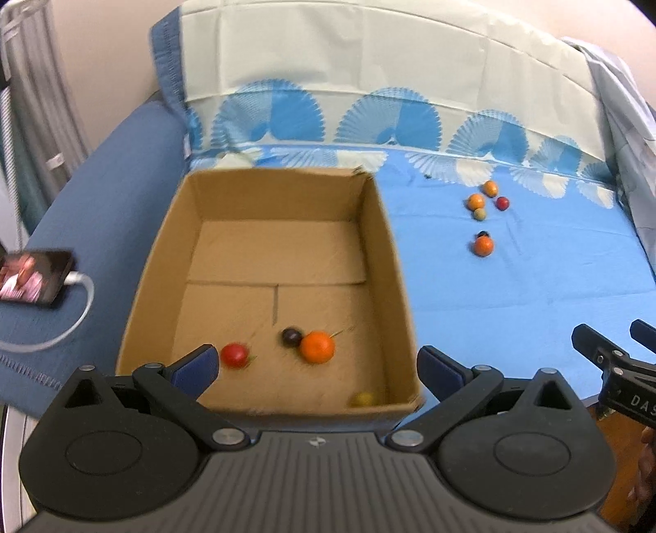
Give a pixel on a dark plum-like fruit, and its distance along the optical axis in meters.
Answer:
[292,337], 0.348 meters

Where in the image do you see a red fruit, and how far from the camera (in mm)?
(234, 355), 327 mm

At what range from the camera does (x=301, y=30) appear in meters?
0.490

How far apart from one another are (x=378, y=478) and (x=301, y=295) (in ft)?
1.207

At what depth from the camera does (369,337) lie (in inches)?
14.78

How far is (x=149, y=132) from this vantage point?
487mm

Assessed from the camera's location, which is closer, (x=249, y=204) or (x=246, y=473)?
(x=246, y=473)

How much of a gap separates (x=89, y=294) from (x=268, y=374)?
0.722 ft

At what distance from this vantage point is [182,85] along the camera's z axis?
1.767 feet

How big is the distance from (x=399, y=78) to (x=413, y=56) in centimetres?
6.7

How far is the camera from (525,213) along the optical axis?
58.2 cm

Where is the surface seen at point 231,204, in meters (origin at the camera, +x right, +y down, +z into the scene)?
(-0.141, -0.112, 0.467)

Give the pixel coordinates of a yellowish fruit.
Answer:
(362, 398)

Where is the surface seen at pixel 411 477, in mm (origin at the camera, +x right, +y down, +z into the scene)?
(17, 39, 47)

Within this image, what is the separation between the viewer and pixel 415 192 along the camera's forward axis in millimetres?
599

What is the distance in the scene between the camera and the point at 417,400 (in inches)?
9.11

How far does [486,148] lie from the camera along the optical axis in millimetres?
688

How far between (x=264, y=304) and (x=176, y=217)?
6.73 inches

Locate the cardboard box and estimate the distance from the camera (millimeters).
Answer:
(383, 262), 368 millimeters

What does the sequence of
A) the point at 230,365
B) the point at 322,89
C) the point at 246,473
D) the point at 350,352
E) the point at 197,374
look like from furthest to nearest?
the point at 322,89, the point at 350,352, the point at 230,365, the point at 197,374, the point at 246,473

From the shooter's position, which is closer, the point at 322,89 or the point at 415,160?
the point at 322,89
